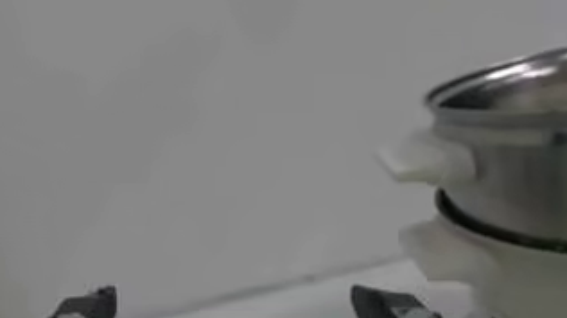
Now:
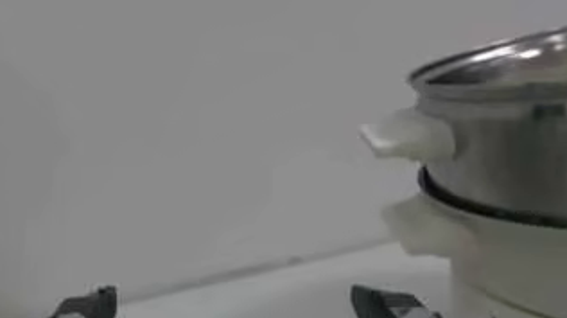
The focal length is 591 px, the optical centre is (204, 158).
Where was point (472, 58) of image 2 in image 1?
[488, 76]
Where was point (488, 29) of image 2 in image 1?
[501, 45]
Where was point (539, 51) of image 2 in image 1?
[555, 68]
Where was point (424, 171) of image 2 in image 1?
[442, 194]
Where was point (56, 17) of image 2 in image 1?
[67, 38]
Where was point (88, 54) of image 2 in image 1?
[100, 75]
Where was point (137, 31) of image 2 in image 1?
[148, 51]
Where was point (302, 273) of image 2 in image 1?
[316, 292]
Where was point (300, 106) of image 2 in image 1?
[312, 124]
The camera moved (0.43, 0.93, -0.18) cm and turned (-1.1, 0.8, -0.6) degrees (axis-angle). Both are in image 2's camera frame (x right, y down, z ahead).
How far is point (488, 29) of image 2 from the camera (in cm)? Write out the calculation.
Match in image 1: (501, 45)
Lens distortion: small
With the camera's turn undone = (501, 45) rotated by (1.1, -0.8, 0.6) degrees = (493, 37)
Shift in y = 37 − 29 = 8 px, too small to triangulate
Depth ≈ 66.2 cm
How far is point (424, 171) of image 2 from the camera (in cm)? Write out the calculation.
Match in image 1: (442, 194)
Lens distortion: small
With the camera's turn undone = (442, 194) rotated by (1.1, -0.8, 0.6) degrees = (432, 185)
Shift in y = 185 − 171 = 14 px
Pixels from centre = 185 − 158 = 27 px
Depth = (focal length × move down − pixels from centre × move ahead) ÷ shift = (591 × 0.93 − 27 × (-0.18)) ÷ 14 = (549.63 − (-4.86)) ÷ 14 = 554.49 ÷ 14 = 39.6 cm
